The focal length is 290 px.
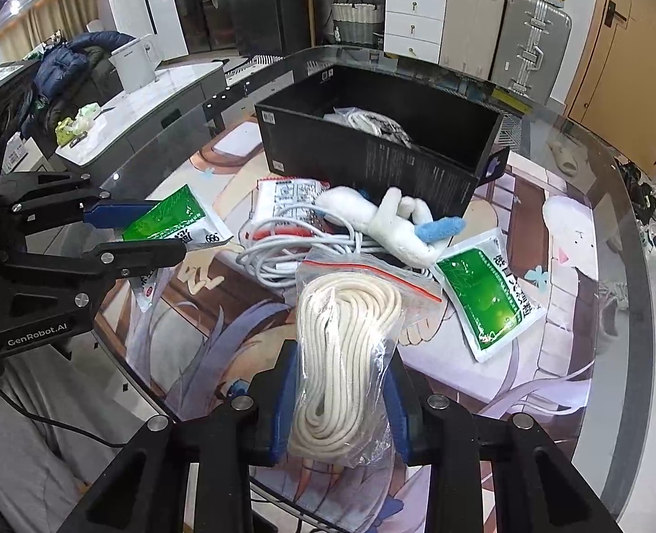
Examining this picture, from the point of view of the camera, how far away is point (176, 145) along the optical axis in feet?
1.081

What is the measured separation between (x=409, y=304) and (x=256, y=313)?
0.100 metres

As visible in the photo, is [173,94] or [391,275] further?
[173,94]

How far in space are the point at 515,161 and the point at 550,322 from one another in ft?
0.652

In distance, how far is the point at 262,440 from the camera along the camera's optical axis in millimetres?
65

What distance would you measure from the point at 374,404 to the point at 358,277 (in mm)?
57

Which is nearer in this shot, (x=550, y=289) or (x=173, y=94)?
(x=550, y=289)

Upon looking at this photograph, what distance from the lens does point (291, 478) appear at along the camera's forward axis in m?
0.127

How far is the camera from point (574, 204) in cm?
22.9

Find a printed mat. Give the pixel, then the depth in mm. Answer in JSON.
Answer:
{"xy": [554, 244], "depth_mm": 201}

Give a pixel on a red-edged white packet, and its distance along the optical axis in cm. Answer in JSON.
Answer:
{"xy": [285, 192], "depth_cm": 20.6}

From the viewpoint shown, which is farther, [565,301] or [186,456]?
[565,301]

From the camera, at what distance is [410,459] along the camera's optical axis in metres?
0.061

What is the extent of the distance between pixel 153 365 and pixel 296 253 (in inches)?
5.06

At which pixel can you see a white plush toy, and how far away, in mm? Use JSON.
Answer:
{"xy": [385, 225], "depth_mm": 167}

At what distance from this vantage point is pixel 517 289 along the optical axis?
165 mm

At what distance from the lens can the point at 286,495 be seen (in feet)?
0.399

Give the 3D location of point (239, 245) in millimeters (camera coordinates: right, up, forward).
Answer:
(-68, 17, 214)

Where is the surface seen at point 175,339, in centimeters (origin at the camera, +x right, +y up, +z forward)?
(-10.6, -4.9, 17.5)

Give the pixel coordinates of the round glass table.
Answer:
[619,223]

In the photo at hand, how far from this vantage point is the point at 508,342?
161mm

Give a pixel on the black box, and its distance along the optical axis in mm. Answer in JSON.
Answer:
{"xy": [371, 151], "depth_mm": 172}
